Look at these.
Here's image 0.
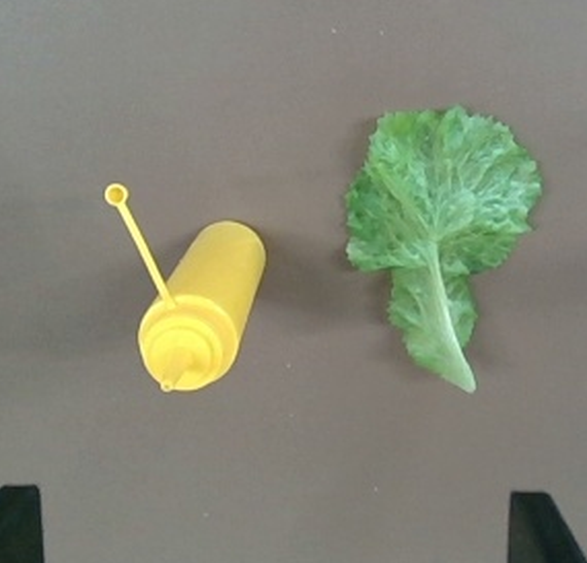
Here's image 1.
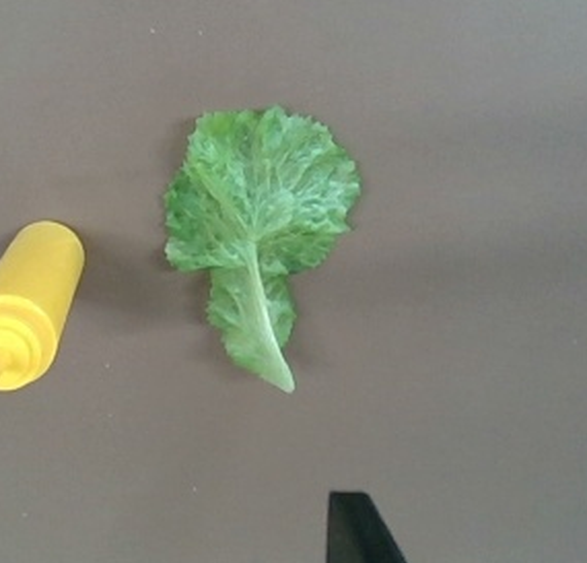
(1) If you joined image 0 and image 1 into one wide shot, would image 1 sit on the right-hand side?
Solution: Yes
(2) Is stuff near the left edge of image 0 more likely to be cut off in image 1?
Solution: Yes
